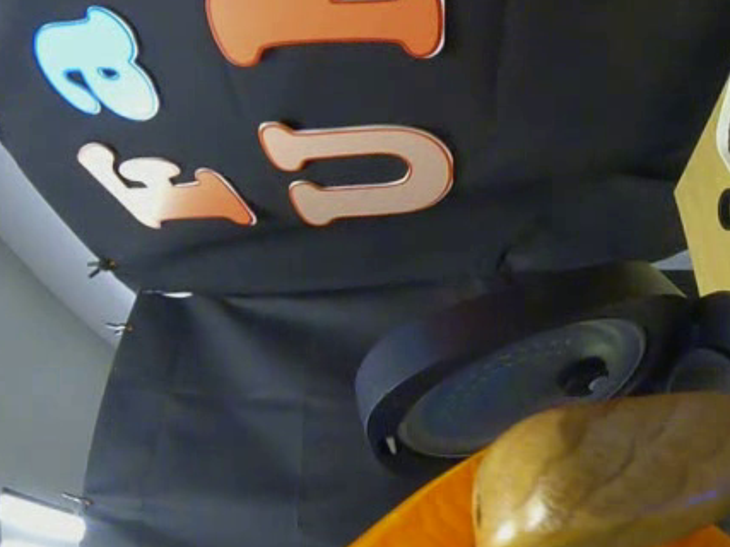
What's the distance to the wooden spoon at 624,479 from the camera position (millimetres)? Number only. 79
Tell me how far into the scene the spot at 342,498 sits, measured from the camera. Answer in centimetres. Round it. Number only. 106
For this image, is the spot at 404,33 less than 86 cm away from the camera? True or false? True
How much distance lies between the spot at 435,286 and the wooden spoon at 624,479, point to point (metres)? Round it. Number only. 1.10
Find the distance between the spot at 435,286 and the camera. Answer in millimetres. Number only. 1174
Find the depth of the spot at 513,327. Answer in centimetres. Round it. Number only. 28
